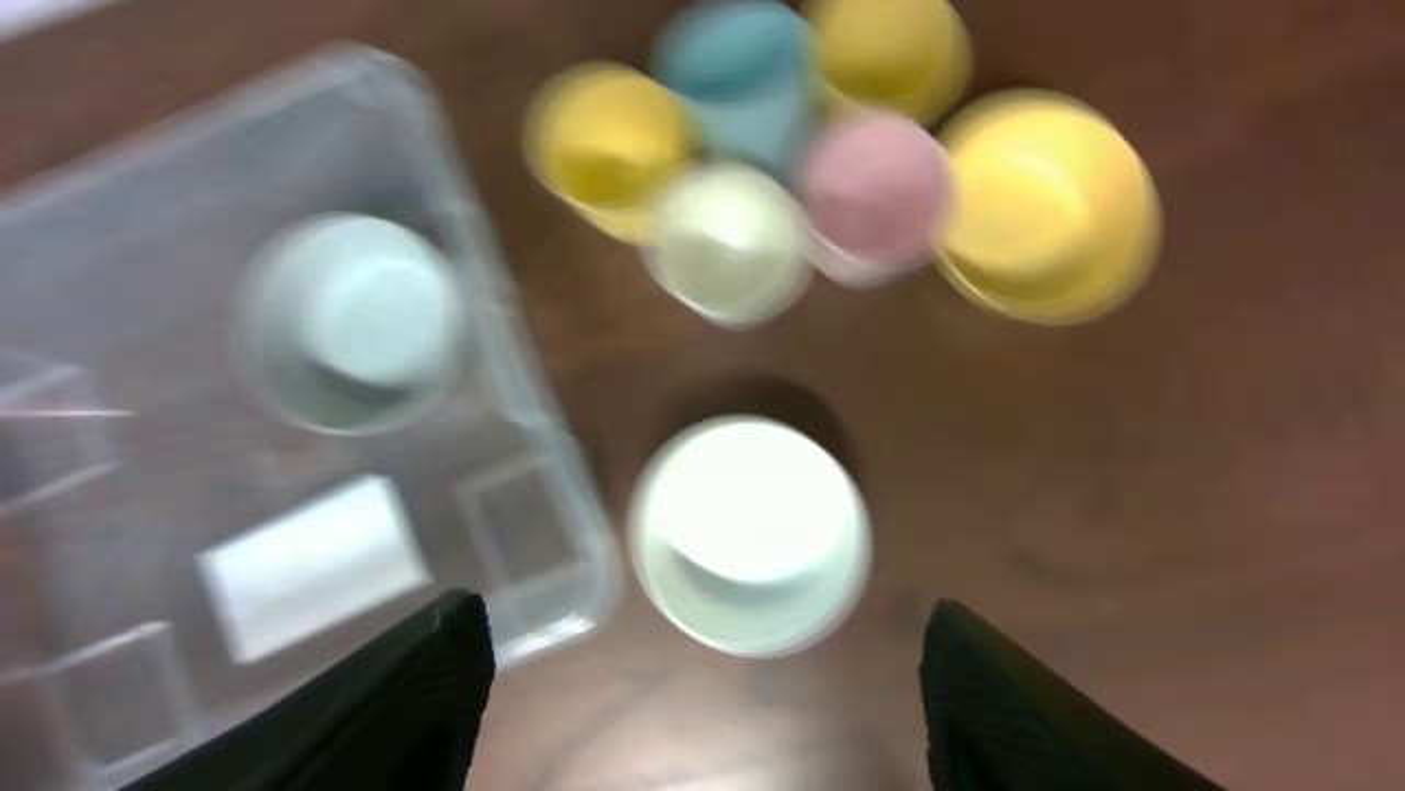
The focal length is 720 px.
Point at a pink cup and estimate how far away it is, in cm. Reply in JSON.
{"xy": [874, 176], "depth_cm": 35.6}
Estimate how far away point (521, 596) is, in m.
0.421
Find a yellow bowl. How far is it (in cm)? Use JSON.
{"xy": [1050, 240], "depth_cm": 42.1}
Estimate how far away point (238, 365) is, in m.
0.433
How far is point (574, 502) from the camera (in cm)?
42.4
